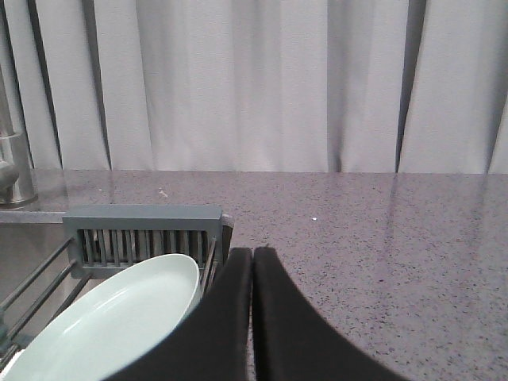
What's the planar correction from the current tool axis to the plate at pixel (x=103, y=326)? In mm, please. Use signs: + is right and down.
-134, 188

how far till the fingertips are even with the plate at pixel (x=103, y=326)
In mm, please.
188

